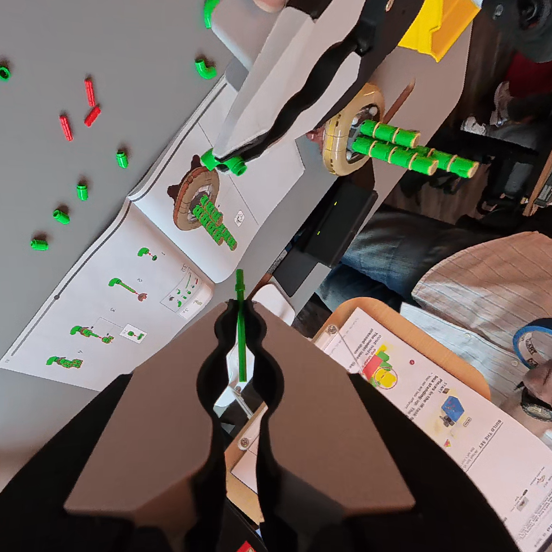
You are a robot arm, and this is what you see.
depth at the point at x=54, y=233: 0.297 meters.
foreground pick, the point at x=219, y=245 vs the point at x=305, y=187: The point at x=219, y=245.
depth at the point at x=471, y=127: 2.756 meters.
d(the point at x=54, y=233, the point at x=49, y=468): 0.283 meters.
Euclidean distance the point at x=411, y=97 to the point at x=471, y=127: 2.460 meters.
